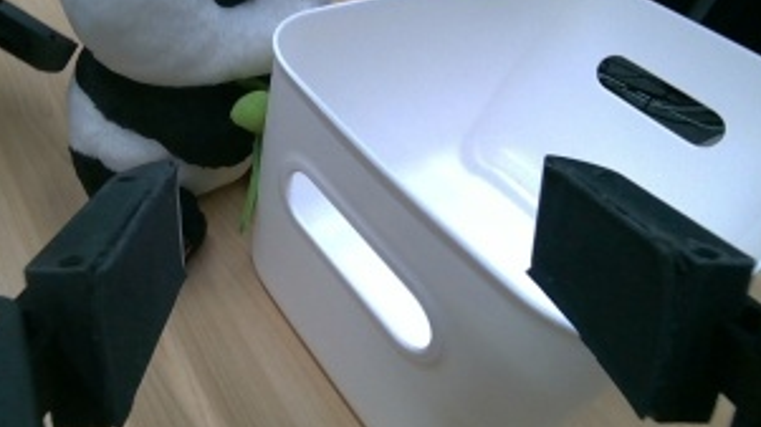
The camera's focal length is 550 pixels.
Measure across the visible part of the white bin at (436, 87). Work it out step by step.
True size ≈ 27.6 cm
Edges: (295, 323), (682, 18)
Apparent size = √((682 - 295)² + (323 - 18)²) = 493 px
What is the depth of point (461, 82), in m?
0.365
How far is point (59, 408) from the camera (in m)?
0.069
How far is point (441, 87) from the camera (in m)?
0.356
